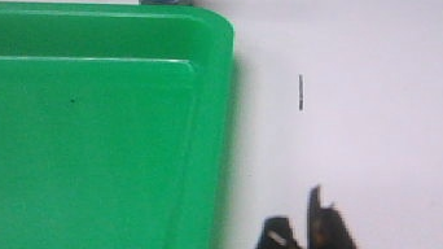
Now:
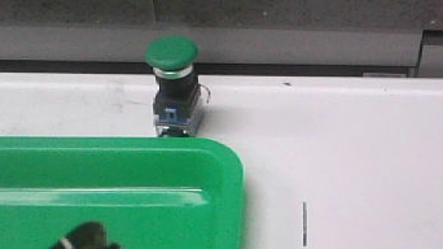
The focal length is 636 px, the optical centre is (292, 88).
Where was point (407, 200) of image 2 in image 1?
[410, 75]
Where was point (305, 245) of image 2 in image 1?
[301, 110]
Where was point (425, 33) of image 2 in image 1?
out of view
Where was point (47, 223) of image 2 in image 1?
[17, 86]
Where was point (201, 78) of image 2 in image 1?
out of view
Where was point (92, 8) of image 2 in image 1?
out of view
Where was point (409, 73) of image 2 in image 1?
out of view
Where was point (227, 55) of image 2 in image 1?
out of view
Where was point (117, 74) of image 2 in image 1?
out of view
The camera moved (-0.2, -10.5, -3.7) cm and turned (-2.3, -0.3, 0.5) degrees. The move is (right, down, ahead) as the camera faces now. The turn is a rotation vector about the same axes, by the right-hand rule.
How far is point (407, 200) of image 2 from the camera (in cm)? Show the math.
Same point in image 1: (410, 75)
Lens distortion: small
With the camera's turn undone = (410, 75) rotated by (2.3, 0.3, -0.5) degrees = (413, 48)
Disparity in y = 48 - 200 = -152 px
Pixels from centre = 48 - 88 = -40 px
Depth = (focal length · move down - pixels from centre · move ahead) / disparity = (636 · (-10.5) - (-40) · (-3.7)) / (-152) = (-6678 - 148) / (-152) = -6826 / (-152) = 44.9 cm
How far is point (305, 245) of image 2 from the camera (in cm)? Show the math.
Same point in image 1: (301, 110)
Lens distortion: small
With the camera's turn undone = (301, 110) rotated by (2.3, 0.3, -0.5) degrees = (304, 84)
Disparity in y = 84 - 245 = -161 px
Pixels from centre = 84 - 88 = -4 px
Depth = (focal length · move down - pixels from centre · move ahead) / disparity = (636 · (-10.5) - (-4) · (-3.7)) / (-161) = (-6678 - 14.8) / (-161) = -6692.8 / (-161) = 41.6 cm
